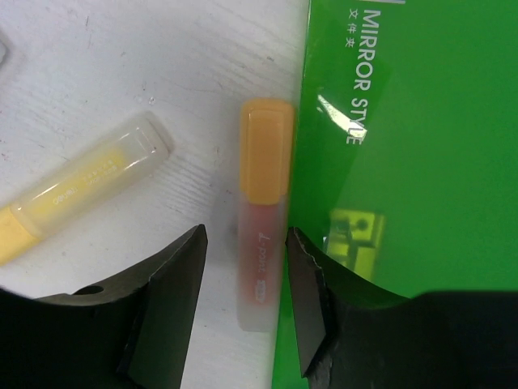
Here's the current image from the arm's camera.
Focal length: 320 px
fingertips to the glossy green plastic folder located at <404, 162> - 80 millimetres
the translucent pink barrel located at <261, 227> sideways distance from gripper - 7 millimetres to the right
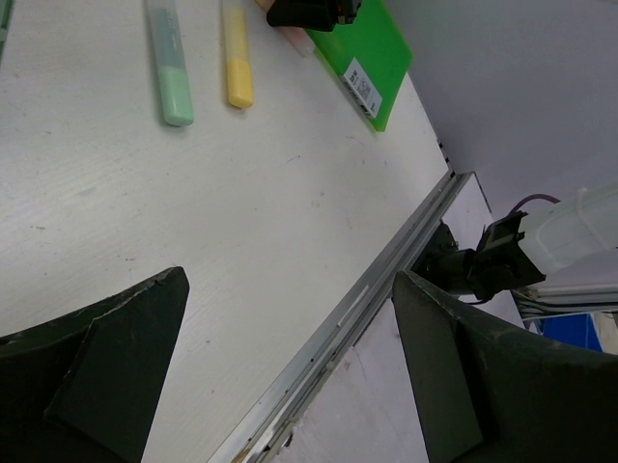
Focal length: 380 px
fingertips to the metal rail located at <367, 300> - 311 millimetres
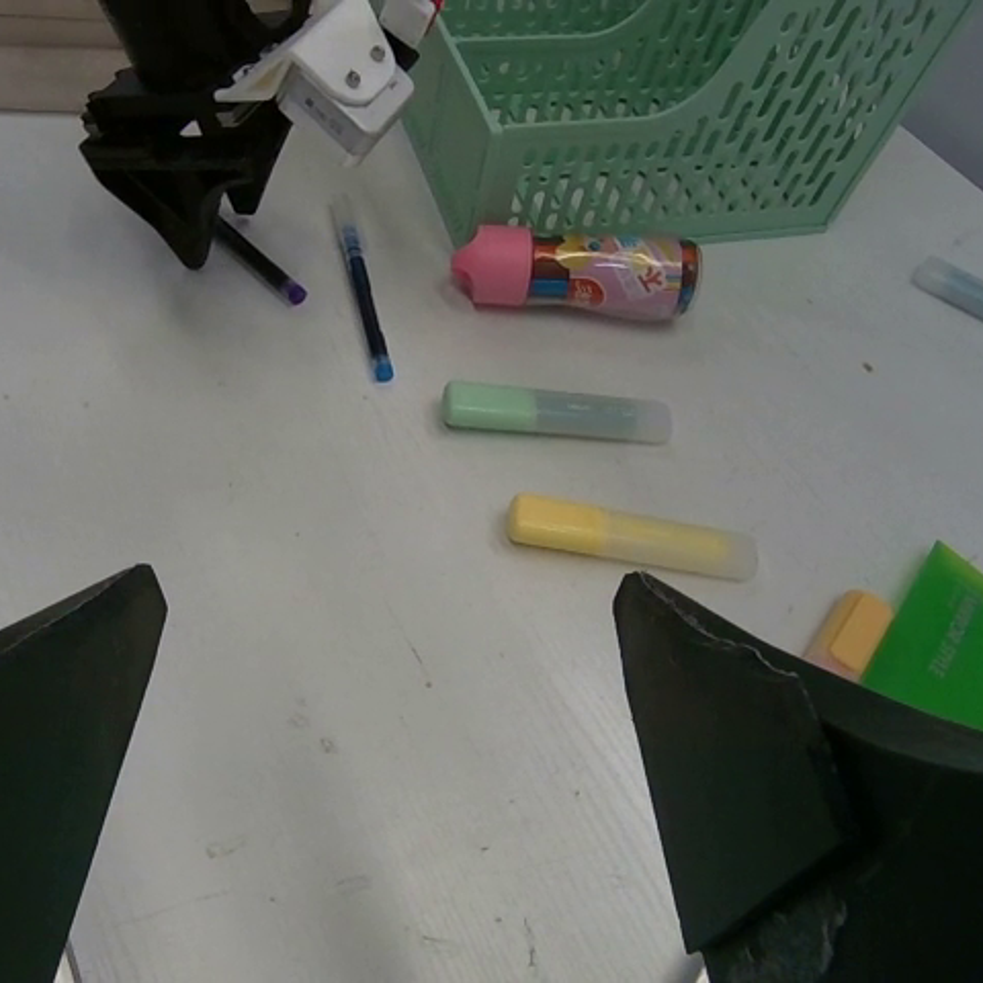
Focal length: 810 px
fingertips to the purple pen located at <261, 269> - 338 millimetres
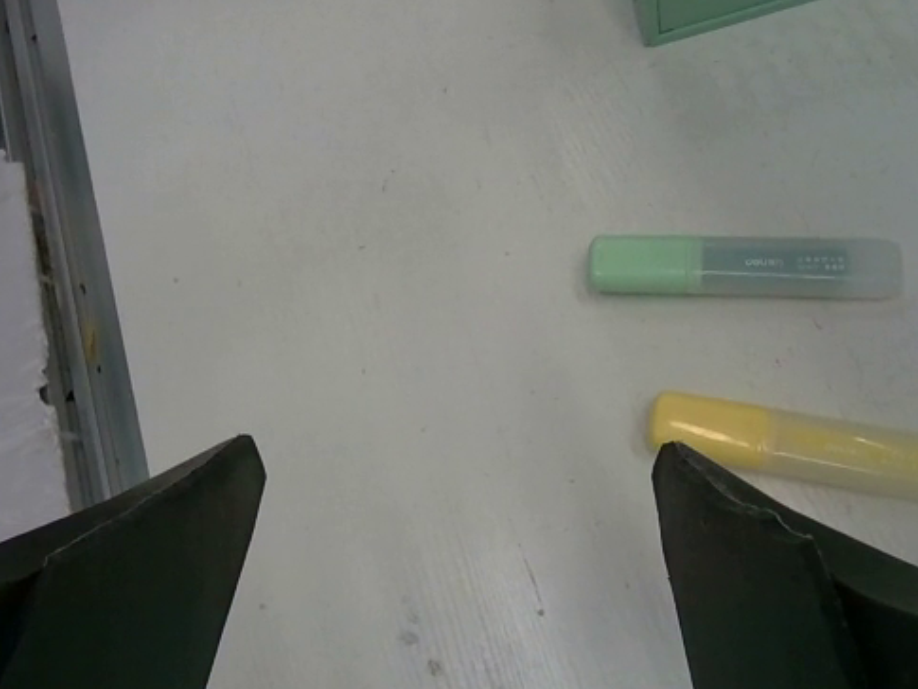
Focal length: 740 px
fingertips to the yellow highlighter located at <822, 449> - 170 millimetres
